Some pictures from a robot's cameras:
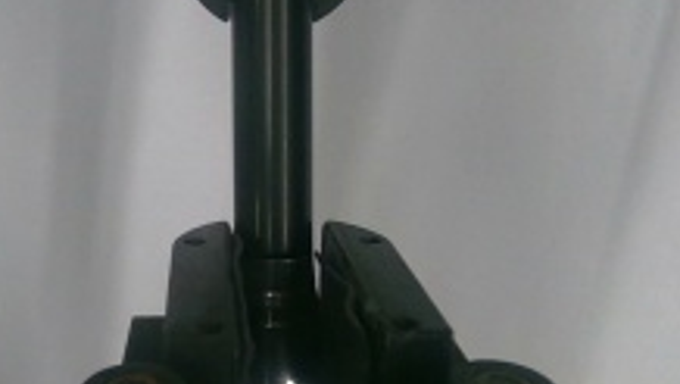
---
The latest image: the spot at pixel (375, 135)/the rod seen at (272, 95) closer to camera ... The rod seen at (272, 95).
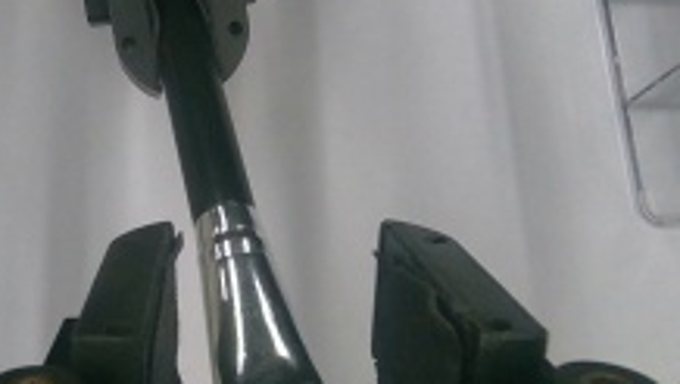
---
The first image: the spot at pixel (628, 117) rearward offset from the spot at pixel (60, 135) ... 2.9cm.
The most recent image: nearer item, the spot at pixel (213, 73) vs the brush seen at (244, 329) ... The brush seen at (244, 329).
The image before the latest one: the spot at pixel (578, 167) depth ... 20.7cm.
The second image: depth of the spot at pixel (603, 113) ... 25.7cm.
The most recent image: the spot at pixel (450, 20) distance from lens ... 25.9cm.
